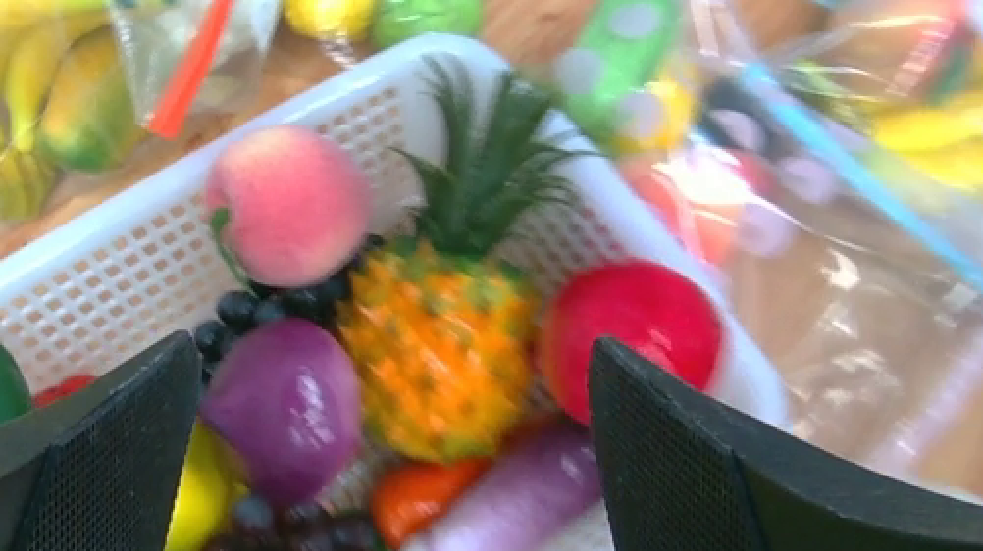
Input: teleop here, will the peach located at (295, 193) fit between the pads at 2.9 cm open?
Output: no
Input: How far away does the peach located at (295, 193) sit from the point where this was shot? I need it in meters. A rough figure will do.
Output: Estimated at 0.33 m.
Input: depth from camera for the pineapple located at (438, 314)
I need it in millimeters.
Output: Around 336 mm.
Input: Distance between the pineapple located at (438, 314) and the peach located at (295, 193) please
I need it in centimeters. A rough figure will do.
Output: 8 cm
